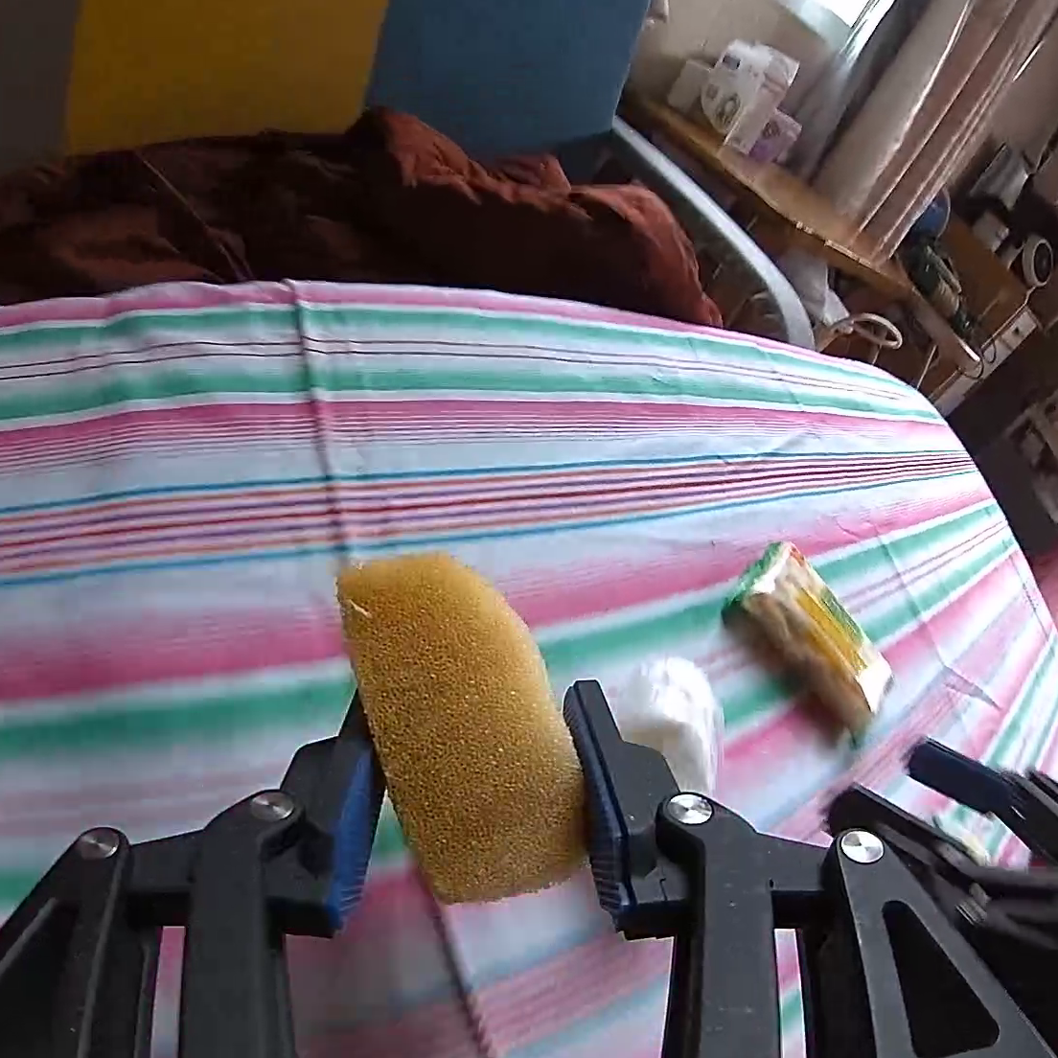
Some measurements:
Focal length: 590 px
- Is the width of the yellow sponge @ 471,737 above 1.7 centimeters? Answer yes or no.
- Yes.
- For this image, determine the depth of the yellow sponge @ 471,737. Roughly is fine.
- 9 centimeters.
